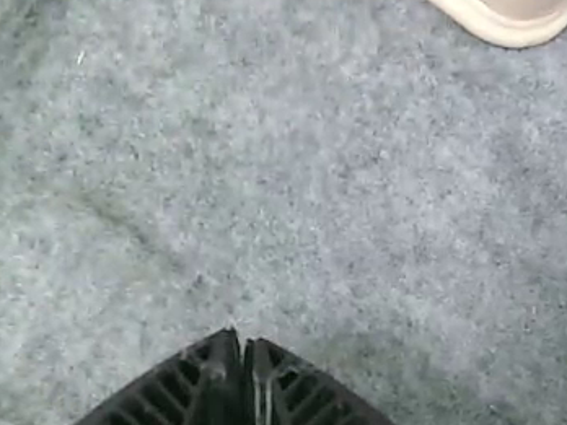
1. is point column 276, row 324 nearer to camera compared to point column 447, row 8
yes
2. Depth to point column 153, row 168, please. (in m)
0.169 metres
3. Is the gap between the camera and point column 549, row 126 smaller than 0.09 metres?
no
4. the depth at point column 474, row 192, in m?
0.176 metres
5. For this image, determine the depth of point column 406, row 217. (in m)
0.172 metres
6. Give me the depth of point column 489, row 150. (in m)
0.180 metres
